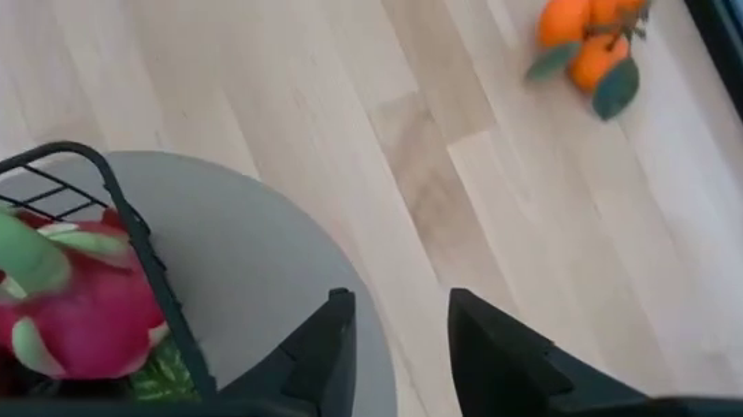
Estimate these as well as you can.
Distance between end-effector fingertips and the dragon fruit near (64, 309)?
~17.0 cm
